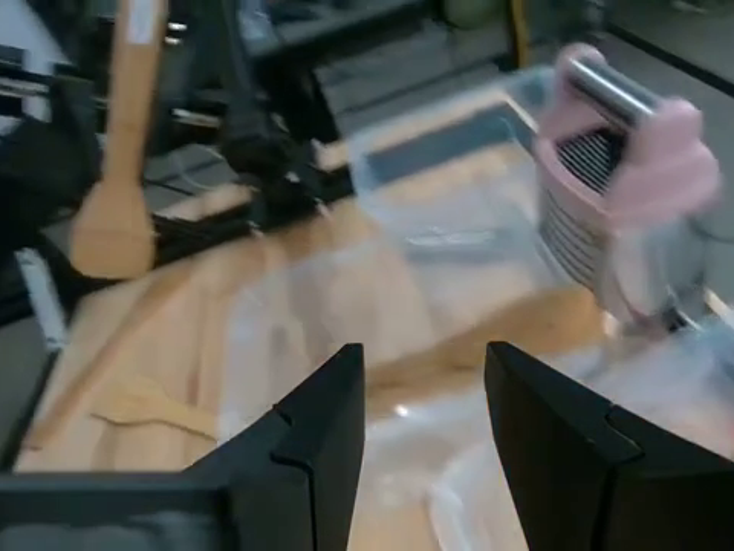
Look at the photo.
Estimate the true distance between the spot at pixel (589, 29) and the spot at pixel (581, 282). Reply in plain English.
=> ~3.212 m
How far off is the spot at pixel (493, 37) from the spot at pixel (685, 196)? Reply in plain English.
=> Somewhere around 3.423 m.
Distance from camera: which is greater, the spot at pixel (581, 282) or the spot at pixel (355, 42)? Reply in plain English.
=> The spot at pixel (355, 42), it's more distant.
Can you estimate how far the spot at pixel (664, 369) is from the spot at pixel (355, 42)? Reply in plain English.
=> Close to 0.926 m.
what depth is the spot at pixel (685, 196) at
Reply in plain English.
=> That's 0.277 m.
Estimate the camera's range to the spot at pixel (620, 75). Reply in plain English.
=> That's 0.298 m.
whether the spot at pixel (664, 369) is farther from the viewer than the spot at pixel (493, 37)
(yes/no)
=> no
